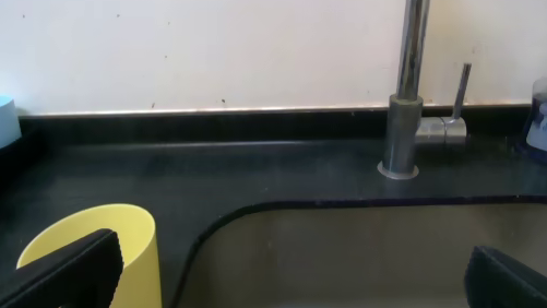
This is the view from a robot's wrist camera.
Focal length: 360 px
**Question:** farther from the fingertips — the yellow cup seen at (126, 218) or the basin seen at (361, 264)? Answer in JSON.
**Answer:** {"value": "basin"}

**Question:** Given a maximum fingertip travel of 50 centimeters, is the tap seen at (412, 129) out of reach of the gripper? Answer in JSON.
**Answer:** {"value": false}

